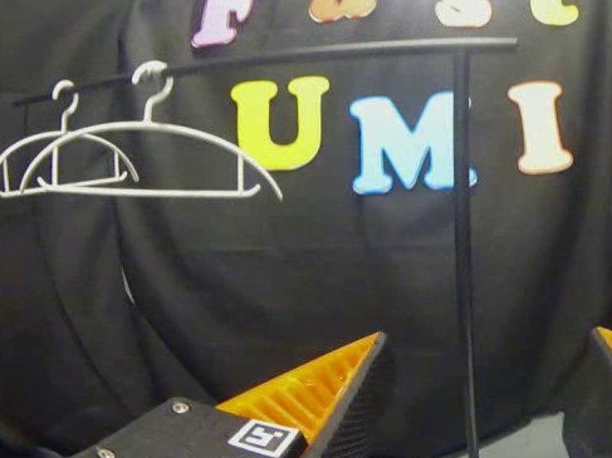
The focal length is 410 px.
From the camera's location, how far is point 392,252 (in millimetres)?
1072

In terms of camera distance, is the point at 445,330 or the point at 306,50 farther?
the point at 445,330

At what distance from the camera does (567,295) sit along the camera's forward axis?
3.307 feet

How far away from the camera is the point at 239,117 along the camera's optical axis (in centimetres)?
120.4

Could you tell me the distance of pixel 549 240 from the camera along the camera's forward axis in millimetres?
971

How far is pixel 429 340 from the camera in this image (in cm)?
108.3

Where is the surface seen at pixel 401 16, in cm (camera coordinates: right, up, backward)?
(24.1, 72.4, -104.5)

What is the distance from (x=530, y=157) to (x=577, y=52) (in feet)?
1.38

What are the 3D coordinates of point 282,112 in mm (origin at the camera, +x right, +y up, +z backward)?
(-86, 378, -1163)

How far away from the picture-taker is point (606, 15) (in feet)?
2.68

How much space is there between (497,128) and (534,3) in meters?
0.50

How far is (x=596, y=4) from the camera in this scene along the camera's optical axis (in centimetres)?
82.6

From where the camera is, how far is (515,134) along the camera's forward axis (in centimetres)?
97.2

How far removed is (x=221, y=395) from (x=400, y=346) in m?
0.67

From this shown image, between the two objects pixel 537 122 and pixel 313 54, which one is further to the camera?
pixel 537 122

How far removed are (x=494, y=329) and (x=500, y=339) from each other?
4.7 centimetres

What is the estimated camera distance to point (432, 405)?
3.711ft

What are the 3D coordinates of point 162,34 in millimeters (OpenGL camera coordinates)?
(-625, 736, -1303)

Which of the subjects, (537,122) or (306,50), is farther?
(537,122)

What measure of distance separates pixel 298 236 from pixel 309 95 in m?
0.46

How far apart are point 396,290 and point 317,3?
3.370ft
